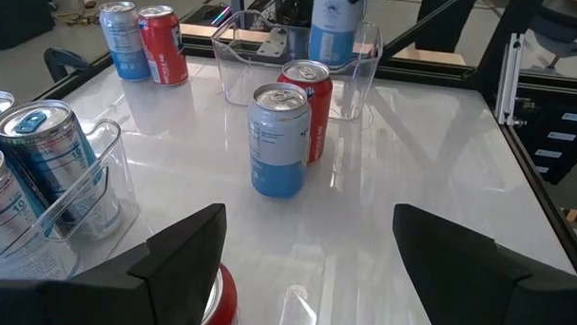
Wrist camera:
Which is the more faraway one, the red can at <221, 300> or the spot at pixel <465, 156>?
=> It would be the spot at pixel <465, 156>.
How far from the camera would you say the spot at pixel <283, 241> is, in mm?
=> The camera is 332 mm from the spot at pixel <283, 241>.
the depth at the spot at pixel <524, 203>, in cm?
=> I'd say 38.9 cm.
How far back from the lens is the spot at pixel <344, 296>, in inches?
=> 11.4 in, roughly.
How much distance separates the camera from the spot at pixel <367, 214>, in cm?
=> I'd estimate 36.6 cm.
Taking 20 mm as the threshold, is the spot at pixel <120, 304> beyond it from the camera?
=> Yes
